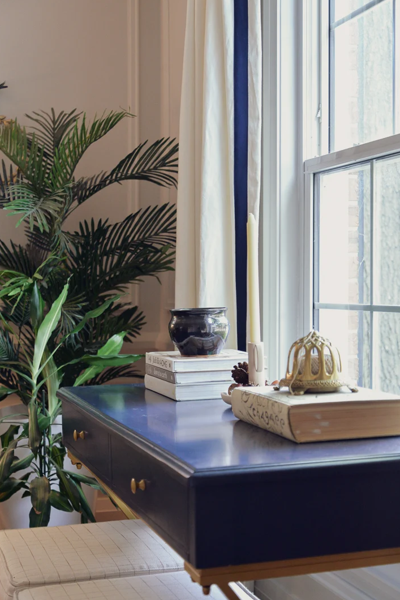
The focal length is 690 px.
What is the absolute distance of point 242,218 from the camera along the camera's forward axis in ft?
7.41

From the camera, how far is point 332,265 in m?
2.14

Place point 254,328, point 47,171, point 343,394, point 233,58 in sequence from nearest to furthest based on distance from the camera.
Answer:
point 343,394 < point 254,328 < point 233,58 < point 47,171

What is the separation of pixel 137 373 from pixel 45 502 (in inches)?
48.2

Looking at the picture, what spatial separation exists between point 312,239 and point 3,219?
1887mm

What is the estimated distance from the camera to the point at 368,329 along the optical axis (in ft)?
6.46

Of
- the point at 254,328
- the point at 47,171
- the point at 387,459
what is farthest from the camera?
the point at 47,171

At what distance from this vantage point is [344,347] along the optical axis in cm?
208

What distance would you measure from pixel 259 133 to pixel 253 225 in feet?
2.76

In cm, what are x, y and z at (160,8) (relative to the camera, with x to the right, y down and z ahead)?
(-21, -152, 359)

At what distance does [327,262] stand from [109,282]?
1106mm

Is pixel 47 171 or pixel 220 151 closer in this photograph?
pixel 220 151

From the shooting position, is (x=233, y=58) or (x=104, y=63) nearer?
(x=233, y=58)

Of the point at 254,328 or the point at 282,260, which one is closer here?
the point at 254,328

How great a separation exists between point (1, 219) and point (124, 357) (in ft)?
4.84

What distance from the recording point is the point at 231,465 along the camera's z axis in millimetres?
894

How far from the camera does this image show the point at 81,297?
9.32 ft

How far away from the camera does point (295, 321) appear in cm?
228

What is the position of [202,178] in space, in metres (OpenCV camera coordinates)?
(0.01, -0.40, 2.28)

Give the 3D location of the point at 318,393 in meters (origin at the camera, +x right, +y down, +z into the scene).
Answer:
(0.20, 0.16, 1.16)

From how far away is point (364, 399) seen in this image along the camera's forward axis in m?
1.05

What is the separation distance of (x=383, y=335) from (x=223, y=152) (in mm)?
828

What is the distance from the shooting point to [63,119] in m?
3.05
